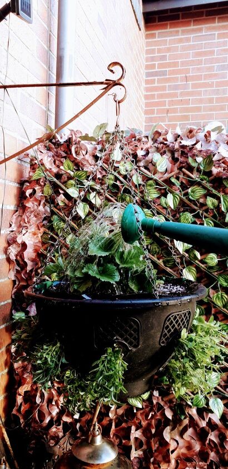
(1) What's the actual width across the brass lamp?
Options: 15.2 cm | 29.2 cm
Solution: 15.2 cm
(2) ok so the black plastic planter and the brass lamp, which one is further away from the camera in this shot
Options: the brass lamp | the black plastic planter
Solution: the brass lamp
